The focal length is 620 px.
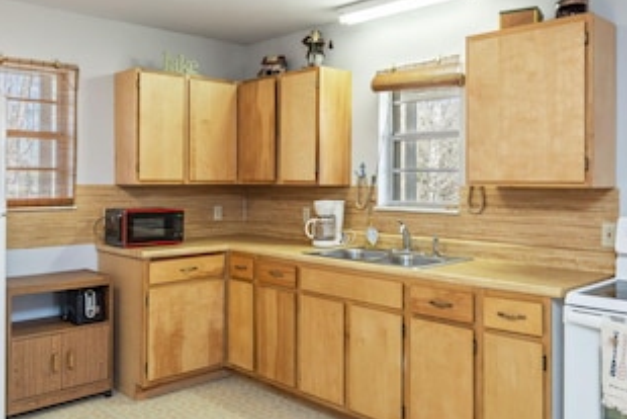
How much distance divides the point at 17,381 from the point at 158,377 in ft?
2.70

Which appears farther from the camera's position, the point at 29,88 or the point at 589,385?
the point at 29,88

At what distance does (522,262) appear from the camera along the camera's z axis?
3.41 meters

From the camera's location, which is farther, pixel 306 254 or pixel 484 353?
pixel 306 254

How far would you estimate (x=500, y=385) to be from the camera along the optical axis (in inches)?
112

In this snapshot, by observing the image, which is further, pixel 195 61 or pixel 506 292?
pixel 195 61

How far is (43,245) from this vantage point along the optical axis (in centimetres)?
403

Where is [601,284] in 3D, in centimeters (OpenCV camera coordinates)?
(128, 33, 283)

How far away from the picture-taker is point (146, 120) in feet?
13.7

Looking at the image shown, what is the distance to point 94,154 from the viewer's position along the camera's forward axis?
4272 millimetres

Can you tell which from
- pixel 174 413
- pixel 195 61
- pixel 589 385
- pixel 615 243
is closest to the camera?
pixel 589 385

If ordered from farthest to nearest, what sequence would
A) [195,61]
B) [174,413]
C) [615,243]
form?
1. [195,61]
2. [174,413]
3. [615,243]

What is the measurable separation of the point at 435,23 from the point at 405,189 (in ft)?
3.63

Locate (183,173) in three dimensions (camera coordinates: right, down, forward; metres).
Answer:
(-0.95, -0.27, 4.40)

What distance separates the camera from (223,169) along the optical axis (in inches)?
183

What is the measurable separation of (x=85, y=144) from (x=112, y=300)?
1.10 m

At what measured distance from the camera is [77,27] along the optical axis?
4150 millimetres

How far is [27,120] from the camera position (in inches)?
156

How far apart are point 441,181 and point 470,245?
0.52 metres

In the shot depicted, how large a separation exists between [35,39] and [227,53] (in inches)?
64.4

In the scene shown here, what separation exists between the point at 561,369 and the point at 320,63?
2577 mm

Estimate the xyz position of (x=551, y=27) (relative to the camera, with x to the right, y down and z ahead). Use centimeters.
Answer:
(112, -87, 293)

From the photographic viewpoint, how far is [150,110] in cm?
418
